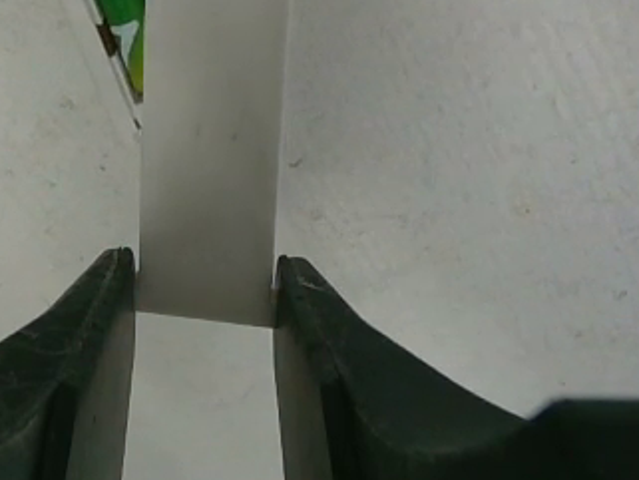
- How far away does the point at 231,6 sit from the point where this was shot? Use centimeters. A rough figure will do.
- about 12 centimeters
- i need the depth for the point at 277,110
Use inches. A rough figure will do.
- about 5 inches
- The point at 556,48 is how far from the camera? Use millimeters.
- about 190 millimeters
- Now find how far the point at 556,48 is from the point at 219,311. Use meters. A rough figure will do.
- about 0.11 meters
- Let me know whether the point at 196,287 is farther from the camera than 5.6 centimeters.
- yes
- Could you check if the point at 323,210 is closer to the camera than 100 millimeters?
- no
